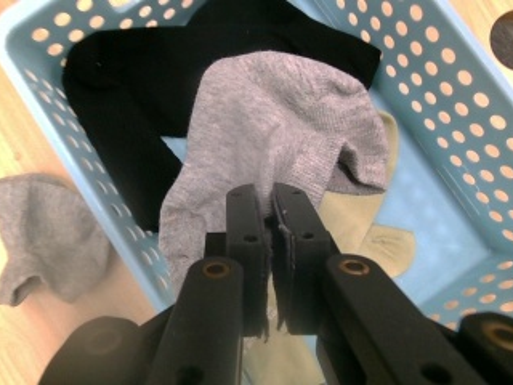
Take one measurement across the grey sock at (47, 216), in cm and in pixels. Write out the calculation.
True span ~ 8.2 cm
Edge pixels: (43, 175), (55, 293)
Apparent span = sqrt((55 - 43)**2 + (293 - 175)**2) = 119 px
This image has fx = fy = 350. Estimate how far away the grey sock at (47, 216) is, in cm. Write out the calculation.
Depth = focal length * true span / apparent span = 350 * 8.2 / 119 = 24.1 cm
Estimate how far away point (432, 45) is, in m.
0.200
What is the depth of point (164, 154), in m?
0.245
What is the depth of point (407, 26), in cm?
20.6
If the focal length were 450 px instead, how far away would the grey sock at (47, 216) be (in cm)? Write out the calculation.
Depth = focal length * true span / apparent span = 450 * 8.2 / 119 = 31.0 cm
